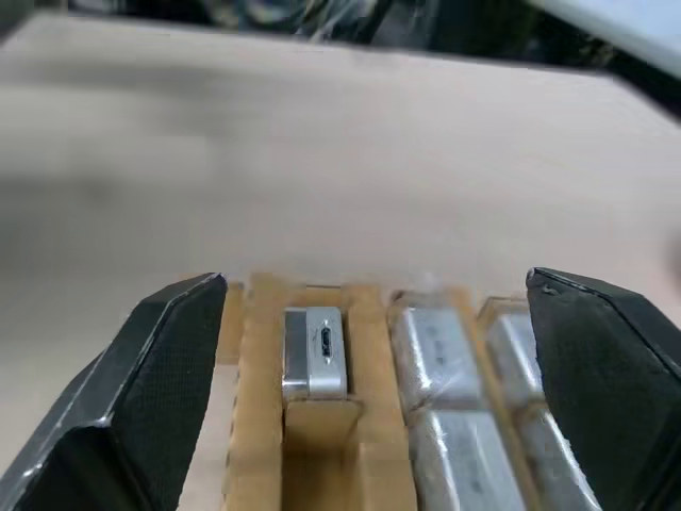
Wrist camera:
camera to the cardboard divider tray at (262, 405) distance pls Answer: about 142 millimeters
Compared with the surface at (632, 334), is the surface at (297, 336) farther from the camera? Answer: yep
If I'm looking through this camera, how far away is the surface at (365, 360)? Answer: about 156 millimeters
How far back from the lens is the surface at (375, 389)? Answer: about 148 millimeters
What distance separates the surface at (365, 360) from the cardboard divider tray at (262, 405)? Answer: about 40 millimeters
How far into the scene is the surface at (244, 396), counting from the camera? Answer: about 145 millimeters
